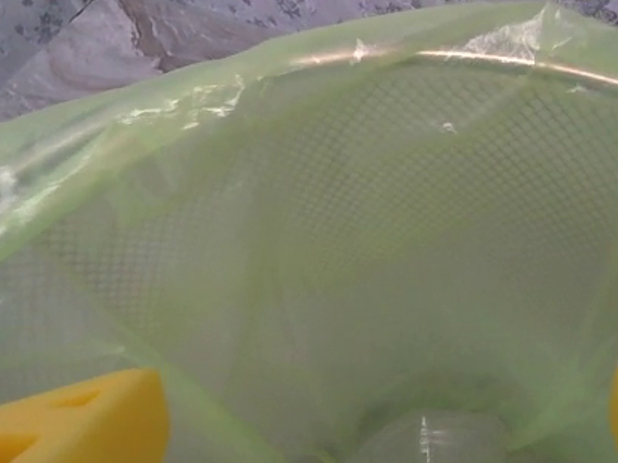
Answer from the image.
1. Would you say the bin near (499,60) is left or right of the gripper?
right
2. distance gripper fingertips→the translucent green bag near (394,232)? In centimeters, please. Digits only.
9.3
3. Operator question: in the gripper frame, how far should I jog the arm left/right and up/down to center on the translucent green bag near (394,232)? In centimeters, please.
0.4 right and 2.4 down
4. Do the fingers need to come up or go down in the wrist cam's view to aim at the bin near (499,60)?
up
